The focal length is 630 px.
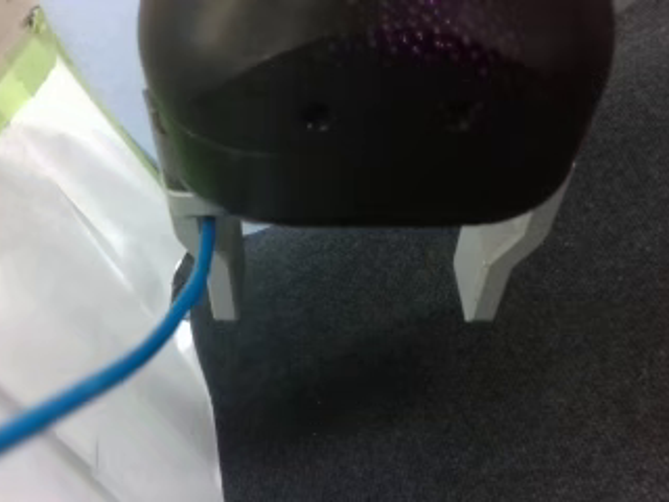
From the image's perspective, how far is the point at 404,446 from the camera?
592 millimetres

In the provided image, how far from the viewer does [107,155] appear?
0.690 metres

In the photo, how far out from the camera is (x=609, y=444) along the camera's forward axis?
0.503 m

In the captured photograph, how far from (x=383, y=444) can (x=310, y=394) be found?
0.096 m

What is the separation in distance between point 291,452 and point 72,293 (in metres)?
0.265

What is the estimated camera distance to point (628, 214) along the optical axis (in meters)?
0.627

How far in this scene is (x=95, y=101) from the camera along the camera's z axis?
733 mm

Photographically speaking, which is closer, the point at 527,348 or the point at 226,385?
the point at 527,348

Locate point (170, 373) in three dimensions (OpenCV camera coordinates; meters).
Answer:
(-0.165, 0.123, 0.629)

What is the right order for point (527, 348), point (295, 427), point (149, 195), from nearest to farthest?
point (527, 348), point (295, 427), point (149, 195)

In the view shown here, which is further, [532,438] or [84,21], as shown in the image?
[84,21]

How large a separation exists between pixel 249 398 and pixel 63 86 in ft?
1.258

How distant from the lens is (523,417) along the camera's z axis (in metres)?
0.561

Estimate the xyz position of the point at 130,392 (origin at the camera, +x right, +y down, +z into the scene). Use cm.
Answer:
(-17.4, 12.1, 53.4)

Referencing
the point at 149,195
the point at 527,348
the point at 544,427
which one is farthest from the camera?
the point at 149,195

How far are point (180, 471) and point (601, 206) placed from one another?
0.472 metres

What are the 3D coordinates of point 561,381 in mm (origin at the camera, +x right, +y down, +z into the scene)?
(199, 115, 565)

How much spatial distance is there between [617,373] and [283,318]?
335 mm

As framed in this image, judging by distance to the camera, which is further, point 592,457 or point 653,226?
point 653,226

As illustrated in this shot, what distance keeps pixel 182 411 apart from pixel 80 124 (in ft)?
1.037

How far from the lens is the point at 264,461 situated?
0.631m

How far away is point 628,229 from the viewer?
620 millimetres

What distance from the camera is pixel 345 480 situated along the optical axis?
59.4 centimetres
